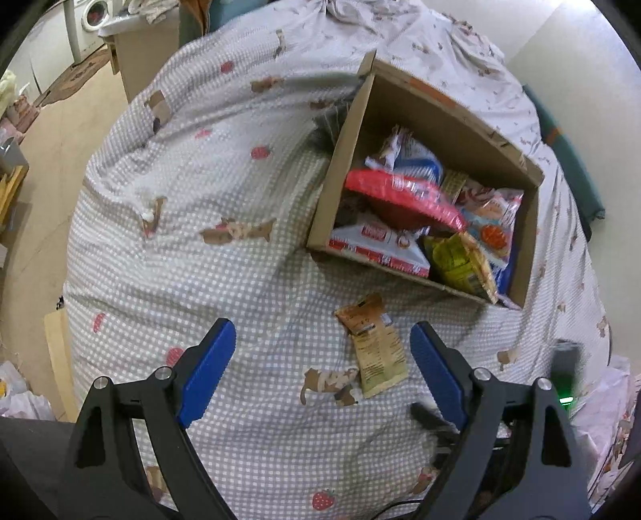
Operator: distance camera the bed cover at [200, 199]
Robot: Approximately 24.0 cm.
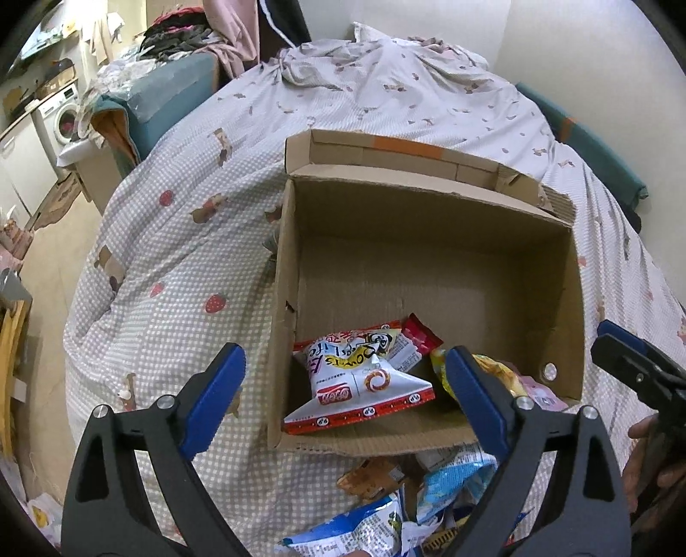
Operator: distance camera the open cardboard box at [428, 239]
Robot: Approximately 26.5 cm.
